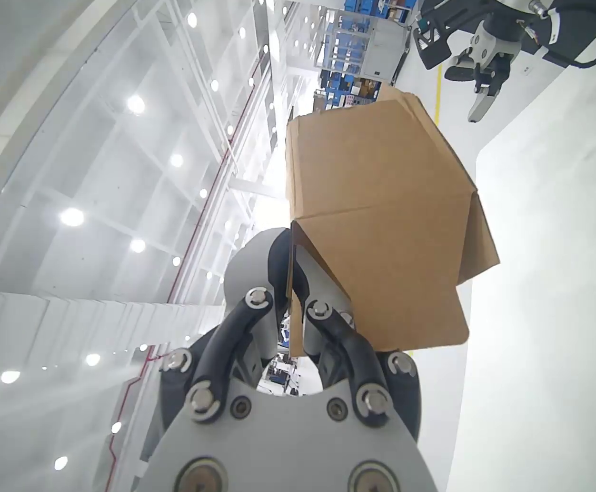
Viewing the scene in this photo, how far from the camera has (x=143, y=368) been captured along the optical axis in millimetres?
6749

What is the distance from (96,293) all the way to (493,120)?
7309mm

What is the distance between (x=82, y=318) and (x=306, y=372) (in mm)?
5704

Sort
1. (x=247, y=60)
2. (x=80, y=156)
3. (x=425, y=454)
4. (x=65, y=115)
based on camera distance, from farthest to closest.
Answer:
1. (x=247, y=60)
2. (x=80, y=156)
3. (x=65, y=115)
4. (x=425, y=454)

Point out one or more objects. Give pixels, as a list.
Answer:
- carton (377, 224)

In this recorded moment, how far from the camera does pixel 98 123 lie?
4.086m

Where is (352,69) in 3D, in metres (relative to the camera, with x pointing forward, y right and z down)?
(5.520, 1.356, -4.334)

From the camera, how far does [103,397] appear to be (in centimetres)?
547.3

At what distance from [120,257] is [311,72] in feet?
29.129

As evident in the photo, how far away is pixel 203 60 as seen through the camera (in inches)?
235.33

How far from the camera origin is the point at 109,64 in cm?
383.4

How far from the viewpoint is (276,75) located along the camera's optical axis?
27.040ft

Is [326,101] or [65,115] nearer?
[65,115]

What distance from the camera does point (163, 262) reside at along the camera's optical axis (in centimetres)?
658.2

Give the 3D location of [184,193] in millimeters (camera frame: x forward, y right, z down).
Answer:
(6637, -3394, -1568)

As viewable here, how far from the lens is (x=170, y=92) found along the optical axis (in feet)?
17.686

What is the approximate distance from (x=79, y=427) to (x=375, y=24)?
39.077ft

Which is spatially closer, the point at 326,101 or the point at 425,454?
the point at 425,454
